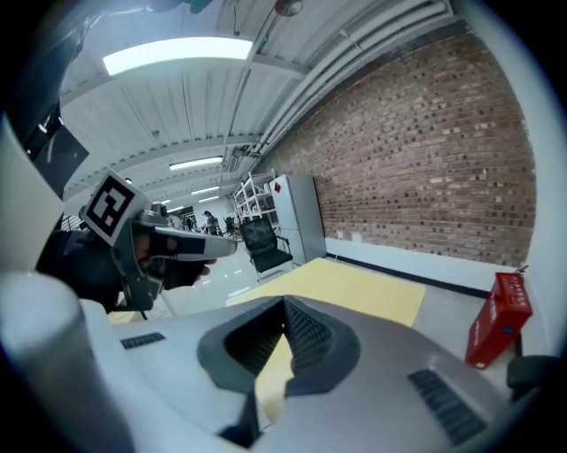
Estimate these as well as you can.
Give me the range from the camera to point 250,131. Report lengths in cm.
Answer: 245.2 centimeters.
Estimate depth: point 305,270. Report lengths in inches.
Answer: 27.7 inches.
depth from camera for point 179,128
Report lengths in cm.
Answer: 158.9 centimeters.
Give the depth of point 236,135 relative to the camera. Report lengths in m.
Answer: 2.445 meters.
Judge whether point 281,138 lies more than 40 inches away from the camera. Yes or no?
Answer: Yes.
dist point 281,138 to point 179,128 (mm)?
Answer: 1920 millimeters.
